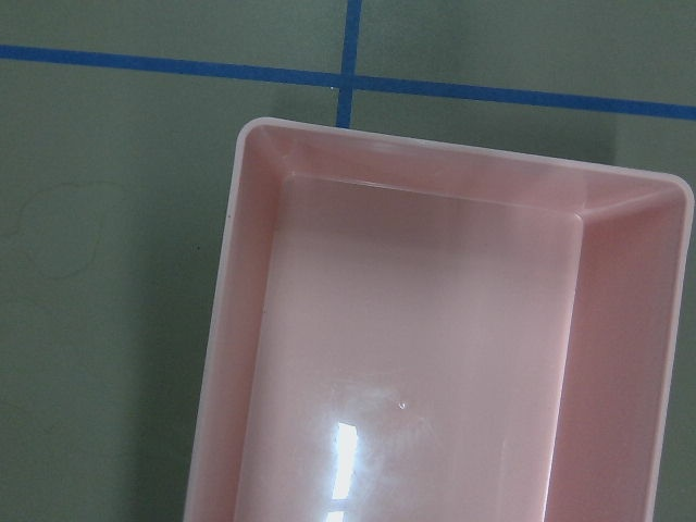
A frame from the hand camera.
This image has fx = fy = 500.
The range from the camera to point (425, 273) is 0.367 m.
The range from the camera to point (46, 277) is 0.370 m.
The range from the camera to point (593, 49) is 0.371 m.
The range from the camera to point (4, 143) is 0.371 m.
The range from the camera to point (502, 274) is 0.367 m.
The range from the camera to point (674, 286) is 0.271 m.
